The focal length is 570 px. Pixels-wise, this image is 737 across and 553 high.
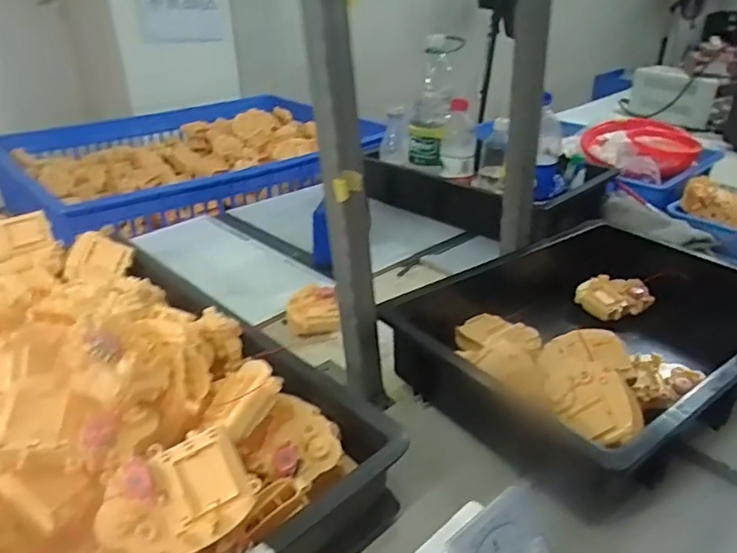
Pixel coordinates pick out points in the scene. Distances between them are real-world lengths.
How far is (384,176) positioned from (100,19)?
1.478m

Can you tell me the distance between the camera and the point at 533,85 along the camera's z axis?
69.3 cm

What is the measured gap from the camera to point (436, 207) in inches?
43.18

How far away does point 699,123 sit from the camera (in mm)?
1760

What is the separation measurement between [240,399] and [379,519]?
0.175 m

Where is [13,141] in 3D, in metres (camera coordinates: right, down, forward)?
(-0.887, -0.338, 1.451)

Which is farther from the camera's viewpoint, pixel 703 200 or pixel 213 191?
pixel 213 191

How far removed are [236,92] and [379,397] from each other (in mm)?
1742

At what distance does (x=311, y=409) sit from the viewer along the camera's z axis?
0.494m

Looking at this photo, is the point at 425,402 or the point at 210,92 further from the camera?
the point at 210,92

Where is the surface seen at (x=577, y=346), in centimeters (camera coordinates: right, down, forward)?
(22.4, 7.5, 60.7)

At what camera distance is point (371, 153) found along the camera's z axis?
1198 mm

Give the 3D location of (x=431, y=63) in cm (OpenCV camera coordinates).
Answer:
(11.7, -39.3, 105.5)

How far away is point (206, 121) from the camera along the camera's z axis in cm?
162.3

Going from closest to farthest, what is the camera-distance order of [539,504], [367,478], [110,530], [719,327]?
[110,530] → [367,478] → [539,504] → [719,327]

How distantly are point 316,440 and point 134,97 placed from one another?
5.812ft

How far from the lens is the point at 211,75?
2016mm

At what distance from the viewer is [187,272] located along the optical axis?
3.200 ft

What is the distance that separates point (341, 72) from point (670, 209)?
781mm

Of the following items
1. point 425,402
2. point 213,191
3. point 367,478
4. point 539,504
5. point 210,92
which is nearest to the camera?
point 367,478

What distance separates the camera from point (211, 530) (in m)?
0.376

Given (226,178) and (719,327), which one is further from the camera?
(226,178)

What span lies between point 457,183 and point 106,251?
0.613 metres
